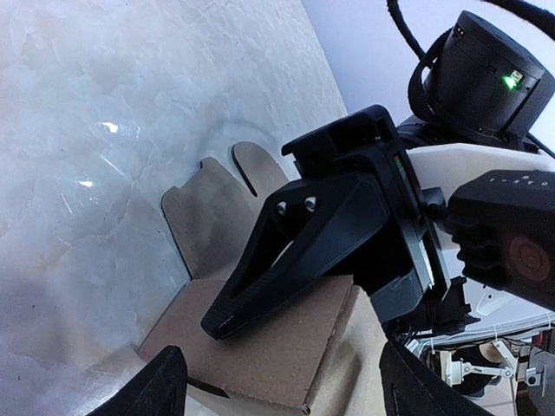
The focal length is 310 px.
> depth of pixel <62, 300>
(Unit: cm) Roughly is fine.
I'd say 10cm.
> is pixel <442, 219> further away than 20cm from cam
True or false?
False.
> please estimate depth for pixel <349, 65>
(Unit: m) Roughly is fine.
0.60m, roughly.
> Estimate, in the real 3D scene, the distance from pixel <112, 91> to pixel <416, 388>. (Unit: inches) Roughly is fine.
Straight line: 7in.
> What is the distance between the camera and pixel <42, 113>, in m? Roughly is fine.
I'd say 0.11m.
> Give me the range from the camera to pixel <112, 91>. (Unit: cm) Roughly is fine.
Approximately 14cm.
